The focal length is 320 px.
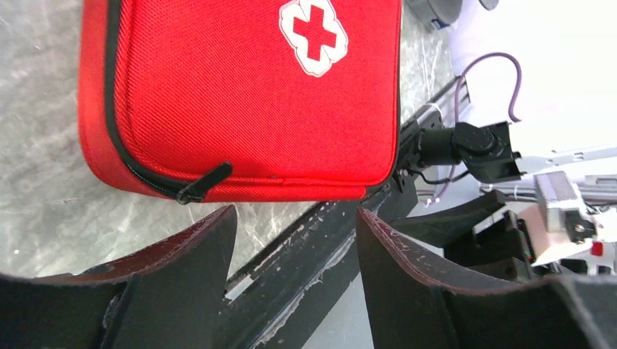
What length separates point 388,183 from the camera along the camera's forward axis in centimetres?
47.6

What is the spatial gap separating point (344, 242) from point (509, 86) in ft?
1.794

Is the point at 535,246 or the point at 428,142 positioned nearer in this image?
the point at 535,246

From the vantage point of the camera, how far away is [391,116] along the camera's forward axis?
0.305 metres

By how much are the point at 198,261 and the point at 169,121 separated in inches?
3.71

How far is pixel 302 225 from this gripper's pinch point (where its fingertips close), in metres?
0.208

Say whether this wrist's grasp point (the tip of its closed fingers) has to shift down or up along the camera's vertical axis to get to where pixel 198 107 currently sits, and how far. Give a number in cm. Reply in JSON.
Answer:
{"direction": "up", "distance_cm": 5.6}

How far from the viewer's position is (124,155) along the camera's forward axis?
153 mm

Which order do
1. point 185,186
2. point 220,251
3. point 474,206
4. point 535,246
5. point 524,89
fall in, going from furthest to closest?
1. point 524,89
2. point 474,206
3. point 535,246
4. point 185,186
5. point 220,251

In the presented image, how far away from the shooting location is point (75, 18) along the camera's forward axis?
8.17 inches

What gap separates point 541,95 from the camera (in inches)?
25.07

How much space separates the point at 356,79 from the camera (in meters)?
0.265

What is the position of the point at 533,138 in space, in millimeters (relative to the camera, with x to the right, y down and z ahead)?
(297, -50, 408)

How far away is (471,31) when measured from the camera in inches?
25.93

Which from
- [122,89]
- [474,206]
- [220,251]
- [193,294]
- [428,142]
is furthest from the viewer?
[428,142]

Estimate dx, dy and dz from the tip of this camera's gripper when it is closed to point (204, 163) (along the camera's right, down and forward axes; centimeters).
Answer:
(-5.3, -2.5, 3.0)

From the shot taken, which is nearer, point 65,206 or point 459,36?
point 65,206

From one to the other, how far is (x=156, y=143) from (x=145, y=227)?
0.107 meters

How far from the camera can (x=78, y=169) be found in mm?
209

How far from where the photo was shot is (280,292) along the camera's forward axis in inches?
13.02

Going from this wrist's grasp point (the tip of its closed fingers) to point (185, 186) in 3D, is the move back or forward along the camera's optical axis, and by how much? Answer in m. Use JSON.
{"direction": "forward", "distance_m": 0.022}

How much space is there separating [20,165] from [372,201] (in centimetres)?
37.4

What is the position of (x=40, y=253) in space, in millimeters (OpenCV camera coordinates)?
(-168, 48, 195)

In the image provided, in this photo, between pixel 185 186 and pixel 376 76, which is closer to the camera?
pixel 185 186

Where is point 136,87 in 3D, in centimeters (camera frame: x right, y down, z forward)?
(-8.3, -4.3, 15.2)

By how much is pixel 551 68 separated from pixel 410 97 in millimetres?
317

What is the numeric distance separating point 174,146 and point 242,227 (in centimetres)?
14.8
